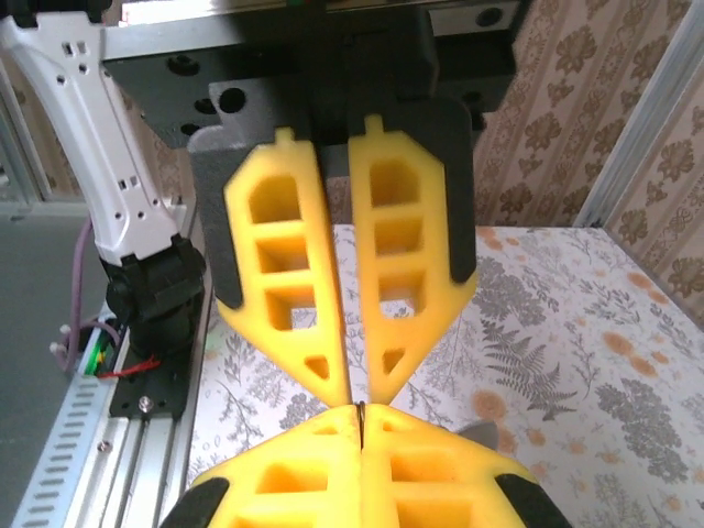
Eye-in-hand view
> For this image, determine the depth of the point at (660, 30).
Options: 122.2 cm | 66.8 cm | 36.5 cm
66.8 cm
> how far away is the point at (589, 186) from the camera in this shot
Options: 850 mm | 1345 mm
850 mm
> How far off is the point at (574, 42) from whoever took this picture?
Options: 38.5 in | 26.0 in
26.0 in
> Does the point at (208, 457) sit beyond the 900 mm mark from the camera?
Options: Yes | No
No
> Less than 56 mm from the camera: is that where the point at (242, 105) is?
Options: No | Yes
No
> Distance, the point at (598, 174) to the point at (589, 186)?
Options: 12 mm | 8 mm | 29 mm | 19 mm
29 mm
